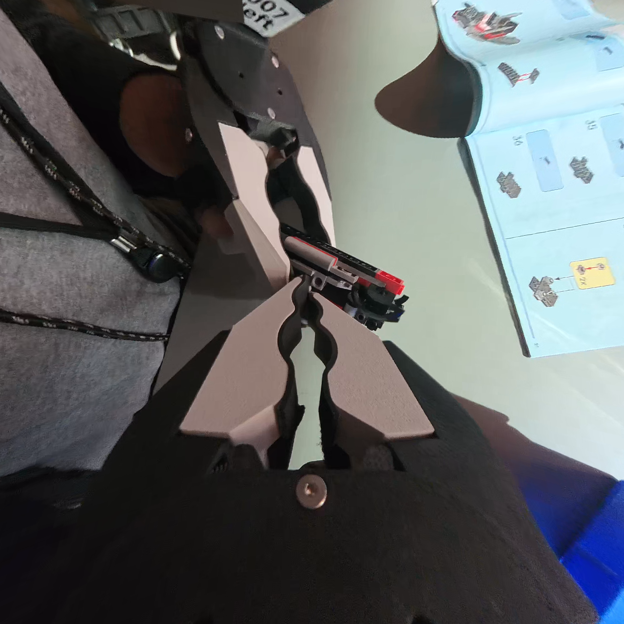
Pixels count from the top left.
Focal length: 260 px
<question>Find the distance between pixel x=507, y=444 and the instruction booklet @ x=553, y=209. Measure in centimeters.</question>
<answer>19.0 centimeters.</answer>
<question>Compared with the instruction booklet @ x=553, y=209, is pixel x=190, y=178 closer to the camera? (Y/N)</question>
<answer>Y.</answer>
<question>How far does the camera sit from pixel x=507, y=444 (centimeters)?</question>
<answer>19.1 centimeters.</answer>
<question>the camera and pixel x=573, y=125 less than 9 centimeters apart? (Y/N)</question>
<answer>N.</answer>
